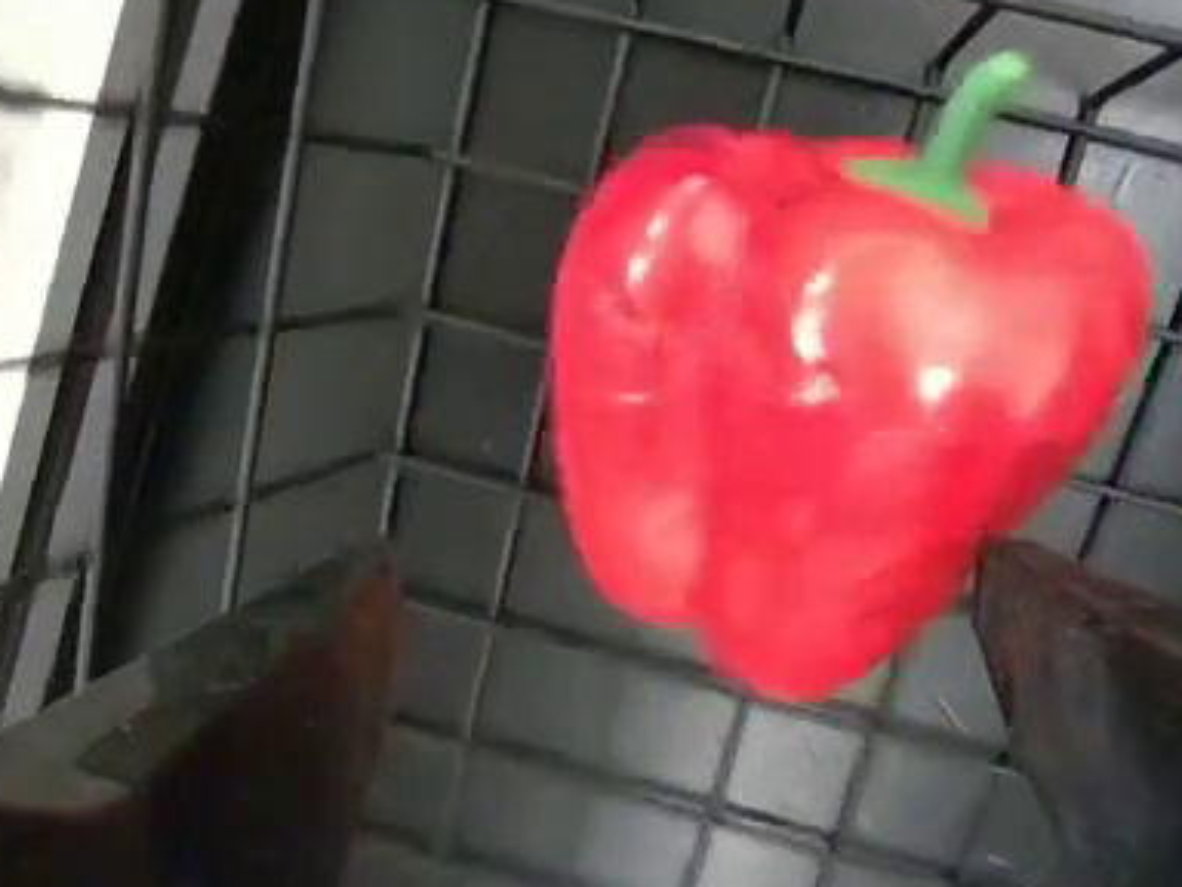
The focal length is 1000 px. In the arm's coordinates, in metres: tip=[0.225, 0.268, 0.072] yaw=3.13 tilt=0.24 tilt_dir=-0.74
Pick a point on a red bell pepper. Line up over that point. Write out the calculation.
Red bell pepper: at (841, 364)
Where the gripper would land: (702, 548)
Error right in the picture ≈ 0.015 m
Error up in the picture ≈ 0.025 m
Picture right, in the arm's axes = (cos(yaw), sin(yaw)) = (cos(3.13), sin(3.13)) = (-1.000, 0.012)
Picture up, in the arm's axes = (-sin(yaw), cos(yaw)) = (-0.012, -1.000)
Move = error right · picture right + error up · picture up = 0.015 · (-1.000, 0.012) + 0.025 · (-0.012, -1.000) = (-0.015, -0.025) m
Target = tip + move = (0.225, 0.268) + (-0.015, -0.025) = (0.210, 0.243) m
Distance to move = √((-0.015)² + (-0.025)²) = 0.029 m
Already lined up (within 0.02 m)? 0.029 ≥ 0.02, so no
